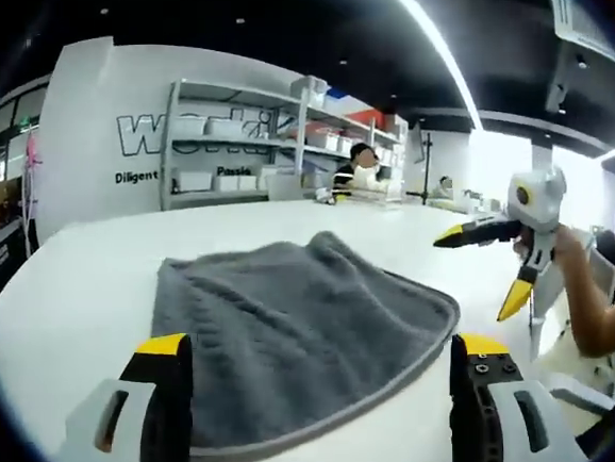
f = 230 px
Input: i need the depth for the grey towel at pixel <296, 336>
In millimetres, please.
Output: 212 millimetres
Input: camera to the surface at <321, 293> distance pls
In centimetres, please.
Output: 29.4 centimetres
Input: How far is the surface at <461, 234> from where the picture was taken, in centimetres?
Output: 25.8 centimetres
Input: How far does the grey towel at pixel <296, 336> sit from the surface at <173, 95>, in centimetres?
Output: 224.9 centimetres
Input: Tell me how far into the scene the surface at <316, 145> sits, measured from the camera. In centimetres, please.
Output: 312.5 centimetres
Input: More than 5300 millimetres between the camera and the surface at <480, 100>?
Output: no
